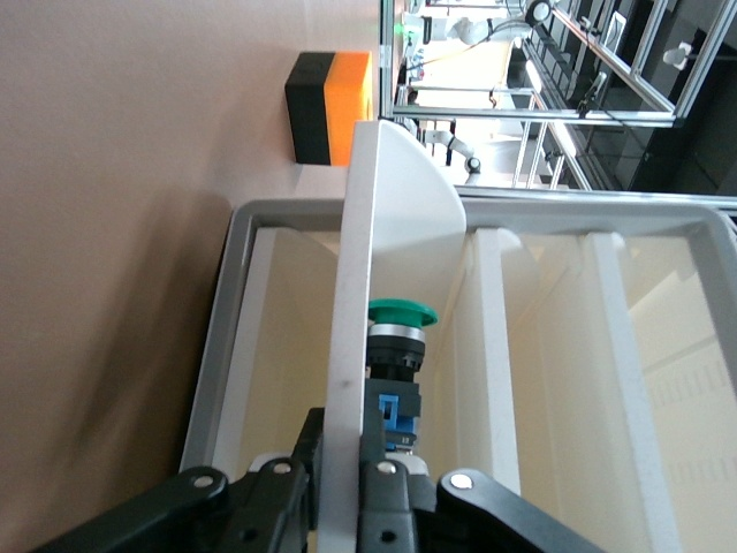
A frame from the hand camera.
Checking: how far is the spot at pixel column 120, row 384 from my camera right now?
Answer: ~0.171 m
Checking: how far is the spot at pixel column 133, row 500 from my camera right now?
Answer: ~0.103 m
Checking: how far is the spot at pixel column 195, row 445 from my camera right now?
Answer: ~0.211 m
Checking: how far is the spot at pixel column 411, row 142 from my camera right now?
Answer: ~0.211 m
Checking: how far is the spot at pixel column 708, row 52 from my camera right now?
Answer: ~1.691 m
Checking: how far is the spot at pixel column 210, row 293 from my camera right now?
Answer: ~0.247 m
